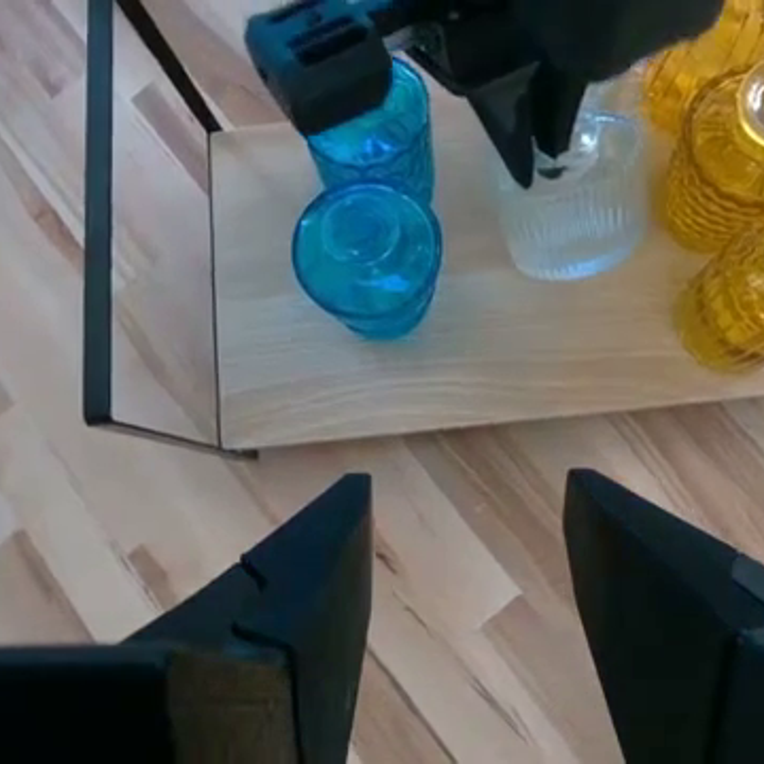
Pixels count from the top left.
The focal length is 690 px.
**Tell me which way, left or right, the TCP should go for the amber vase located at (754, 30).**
right

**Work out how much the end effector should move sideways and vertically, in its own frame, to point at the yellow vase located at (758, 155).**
14 cm right / 4 cm up

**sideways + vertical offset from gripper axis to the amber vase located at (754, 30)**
15 cm right / 10 cm up

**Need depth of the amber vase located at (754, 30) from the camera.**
32 cm

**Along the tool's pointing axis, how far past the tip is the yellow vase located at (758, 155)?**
22 cm

